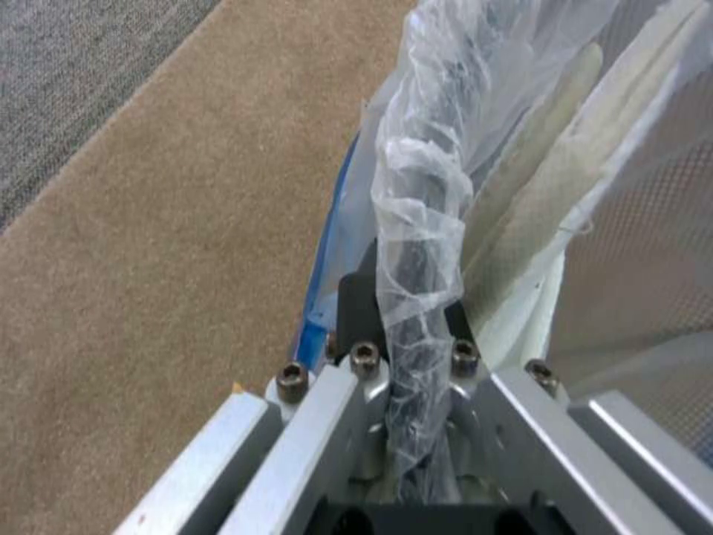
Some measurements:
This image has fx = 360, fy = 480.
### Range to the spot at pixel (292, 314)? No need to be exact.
37 centimetres.

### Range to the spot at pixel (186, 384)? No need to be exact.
33 centimetres.

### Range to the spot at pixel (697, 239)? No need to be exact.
17 centimetres.

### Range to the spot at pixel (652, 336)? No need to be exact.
19 centimetres.

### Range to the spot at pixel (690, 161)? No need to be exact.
16 centimetres.

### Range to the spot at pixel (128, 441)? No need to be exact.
31 centimetres.

